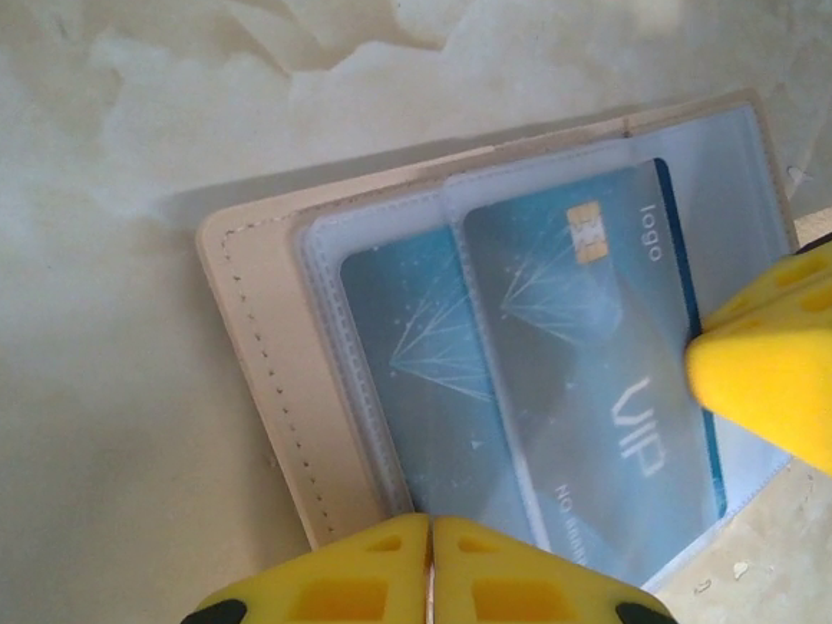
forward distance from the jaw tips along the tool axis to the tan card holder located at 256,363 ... 8 millimeters
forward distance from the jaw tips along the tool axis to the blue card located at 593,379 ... 30 millimeters
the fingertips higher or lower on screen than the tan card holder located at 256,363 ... lower
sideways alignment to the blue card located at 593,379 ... 33 millimeters to the right
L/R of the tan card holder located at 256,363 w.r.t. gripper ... left
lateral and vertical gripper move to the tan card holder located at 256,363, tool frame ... 27 millimeters to the left, 30 millimeters up
